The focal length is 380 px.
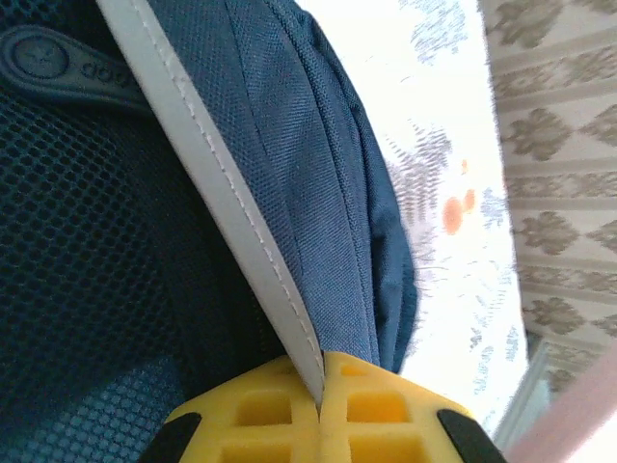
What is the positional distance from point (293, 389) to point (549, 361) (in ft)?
2.28

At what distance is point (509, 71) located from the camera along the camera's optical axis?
0.47 meters

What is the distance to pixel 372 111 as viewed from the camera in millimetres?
286

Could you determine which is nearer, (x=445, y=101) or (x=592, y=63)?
(x=445, y=101)

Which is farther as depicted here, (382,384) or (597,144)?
(597,144)

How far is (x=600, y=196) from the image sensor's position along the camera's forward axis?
1.521ft

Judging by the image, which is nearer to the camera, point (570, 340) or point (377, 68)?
point (377, 68)

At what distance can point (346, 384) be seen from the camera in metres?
0.07

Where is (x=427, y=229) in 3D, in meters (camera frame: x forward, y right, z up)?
(0.346, 0.107, 0.003)

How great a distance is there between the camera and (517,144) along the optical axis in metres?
0.50

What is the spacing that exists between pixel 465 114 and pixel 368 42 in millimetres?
160

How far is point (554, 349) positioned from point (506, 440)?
178mm

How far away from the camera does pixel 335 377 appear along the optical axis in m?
0.07

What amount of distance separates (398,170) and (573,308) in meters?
0.42

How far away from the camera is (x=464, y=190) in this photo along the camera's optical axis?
39.1cm

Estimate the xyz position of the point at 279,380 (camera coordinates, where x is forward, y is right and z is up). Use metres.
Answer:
(0.074, -0.006, -0.029)

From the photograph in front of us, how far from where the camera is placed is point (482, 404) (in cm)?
45.1
